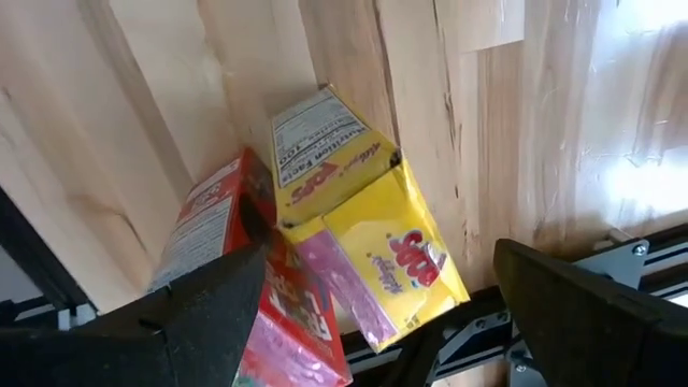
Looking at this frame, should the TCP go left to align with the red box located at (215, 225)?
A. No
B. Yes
B.
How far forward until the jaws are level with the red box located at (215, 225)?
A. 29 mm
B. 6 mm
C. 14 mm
A.
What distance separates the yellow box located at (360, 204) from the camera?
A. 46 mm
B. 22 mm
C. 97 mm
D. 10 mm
C.
